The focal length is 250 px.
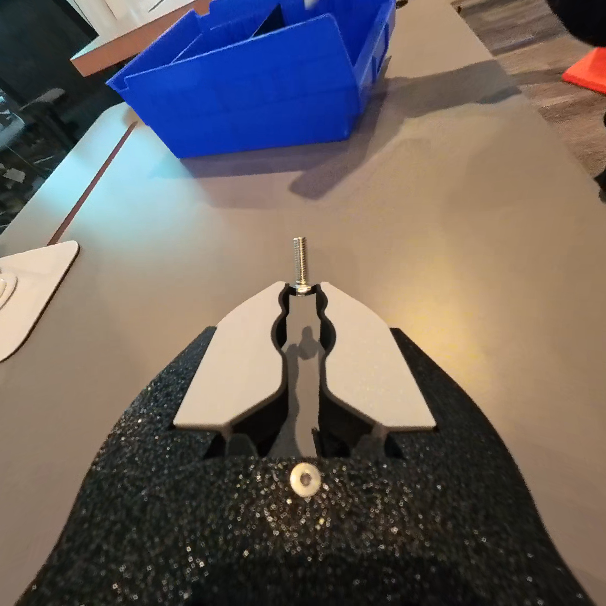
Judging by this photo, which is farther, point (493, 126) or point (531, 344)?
point (493, 126)

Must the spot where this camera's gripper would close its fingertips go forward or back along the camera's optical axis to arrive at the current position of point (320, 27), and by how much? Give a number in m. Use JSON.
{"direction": "forward", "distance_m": 0.057}

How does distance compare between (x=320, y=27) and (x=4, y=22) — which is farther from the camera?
(x=4, y=22)

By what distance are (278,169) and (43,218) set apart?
0.424 meters

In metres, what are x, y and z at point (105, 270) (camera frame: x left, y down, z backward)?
(0.230, -0.038, -0.296)

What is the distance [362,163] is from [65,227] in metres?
0.436

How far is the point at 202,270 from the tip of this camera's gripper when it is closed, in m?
0.146

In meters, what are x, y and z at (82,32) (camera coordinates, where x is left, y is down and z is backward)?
(0.903, -1.109, -1.041)

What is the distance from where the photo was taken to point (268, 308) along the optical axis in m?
0.105

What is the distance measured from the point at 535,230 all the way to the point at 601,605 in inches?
7.31

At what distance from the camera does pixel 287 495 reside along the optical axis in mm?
47

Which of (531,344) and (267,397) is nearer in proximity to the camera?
(267,397)

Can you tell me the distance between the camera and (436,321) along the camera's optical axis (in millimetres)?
162

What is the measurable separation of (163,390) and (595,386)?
0.629 ft

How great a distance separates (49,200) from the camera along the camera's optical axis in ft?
1.488

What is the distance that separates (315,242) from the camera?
22.5 cm

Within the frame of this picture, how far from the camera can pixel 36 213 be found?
0.441 metres

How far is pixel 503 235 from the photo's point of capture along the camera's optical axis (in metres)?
0.178

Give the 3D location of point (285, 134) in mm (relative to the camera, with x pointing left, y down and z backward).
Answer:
(20, -197, -297)

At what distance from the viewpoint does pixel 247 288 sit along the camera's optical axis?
221mm

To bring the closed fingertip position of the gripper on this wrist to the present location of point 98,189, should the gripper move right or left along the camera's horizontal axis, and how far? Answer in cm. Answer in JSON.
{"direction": "left", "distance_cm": 33.7}

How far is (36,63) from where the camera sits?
3.108 ft

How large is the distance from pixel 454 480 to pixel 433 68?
0.431 m

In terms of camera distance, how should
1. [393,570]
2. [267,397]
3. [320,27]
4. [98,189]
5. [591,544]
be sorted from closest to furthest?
1. [393,570]
2. [267,397]
3. [591,544]
4. [320,27]
5. [98,189]

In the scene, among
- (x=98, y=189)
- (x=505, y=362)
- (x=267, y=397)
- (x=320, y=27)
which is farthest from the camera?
(x=98, y=189)

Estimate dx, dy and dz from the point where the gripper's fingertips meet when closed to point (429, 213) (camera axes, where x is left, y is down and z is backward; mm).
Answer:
(-102, -63, -61)

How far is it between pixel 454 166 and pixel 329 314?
21.2cm
